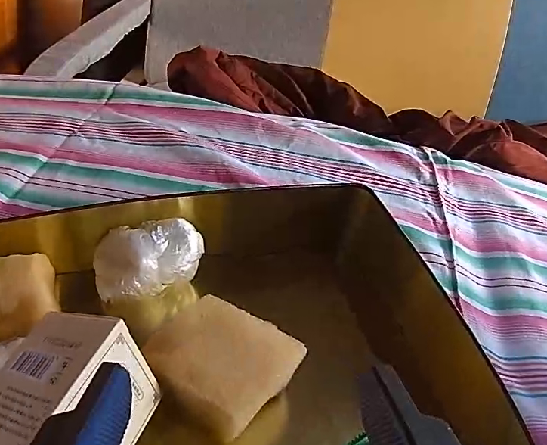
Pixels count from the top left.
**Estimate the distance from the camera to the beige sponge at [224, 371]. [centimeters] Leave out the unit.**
20.8

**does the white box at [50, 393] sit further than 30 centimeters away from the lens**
nope

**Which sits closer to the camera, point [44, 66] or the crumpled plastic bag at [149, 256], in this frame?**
crumpled plastic bag at [149, 256]

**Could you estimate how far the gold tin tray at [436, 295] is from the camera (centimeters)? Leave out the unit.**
24.5

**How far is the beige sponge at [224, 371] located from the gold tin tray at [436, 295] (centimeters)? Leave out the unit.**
12.3

